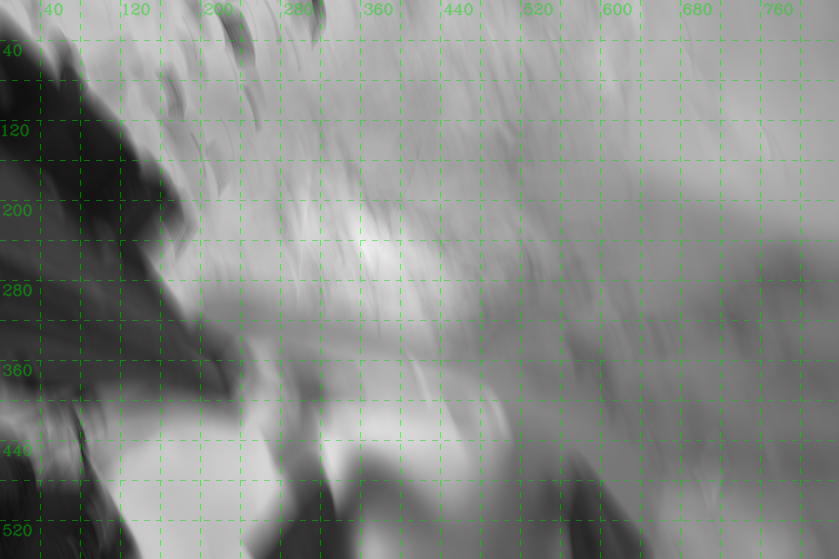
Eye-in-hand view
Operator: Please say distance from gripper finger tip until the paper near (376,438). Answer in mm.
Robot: 19 millimetres.
